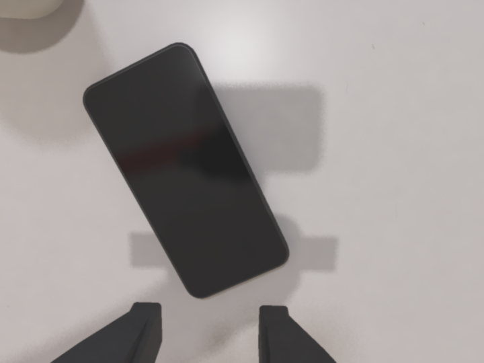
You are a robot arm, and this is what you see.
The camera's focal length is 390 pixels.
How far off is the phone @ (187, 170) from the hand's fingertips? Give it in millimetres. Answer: roughly 120 millimetres
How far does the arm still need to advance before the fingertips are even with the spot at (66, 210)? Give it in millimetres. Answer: The spot at (66, 210): 123 millimetres.
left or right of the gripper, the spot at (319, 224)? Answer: Confirmed: right.
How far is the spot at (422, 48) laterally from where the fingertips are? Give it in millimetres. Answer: Should be 110 millimetres to the right.
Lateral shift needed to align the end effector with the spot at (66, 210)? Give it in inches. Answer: 4 inches to the left to line up with the spot at (66, 210).
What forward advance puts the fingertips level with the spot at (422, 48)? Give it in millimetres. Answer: About 122 millimetres.
